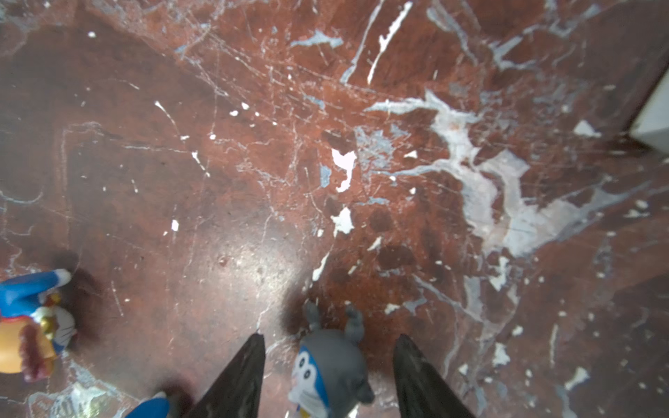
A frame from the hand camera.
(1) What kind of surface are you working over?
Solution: Reddish-brown marble with pale veins
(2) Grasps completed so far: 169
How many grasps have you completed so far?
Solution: 169 grasps
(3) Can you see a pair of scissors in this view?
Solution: No
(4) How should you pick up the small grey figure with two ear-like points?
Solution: Centre its body between your fingers and close gently, keeping clear of the thin points on top.
